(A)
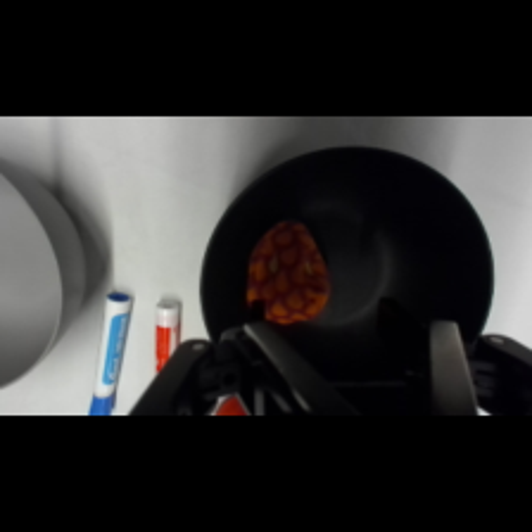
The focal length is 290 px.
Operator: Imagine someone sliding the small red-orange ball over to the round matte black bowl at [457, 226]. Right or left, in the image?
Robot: Right.
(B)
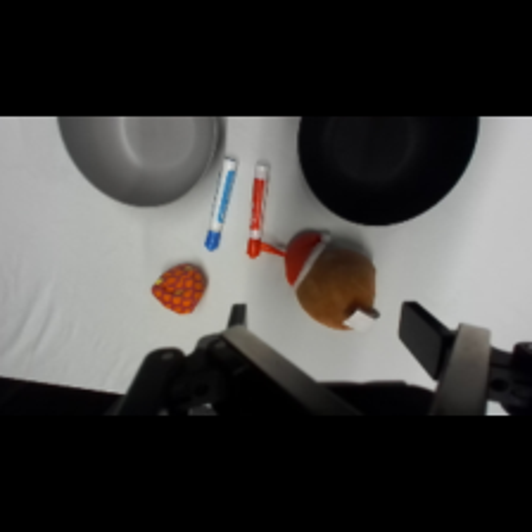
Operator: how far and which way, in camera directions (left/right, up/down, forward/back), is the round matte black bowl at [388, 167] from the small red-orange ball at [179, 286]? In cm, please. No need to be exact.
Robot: 27 centimeters right; 15 centimeters up; 4 centimeters back.
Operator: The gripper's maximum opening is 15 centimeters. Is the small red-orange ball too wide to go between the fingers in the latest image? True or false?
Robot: False.
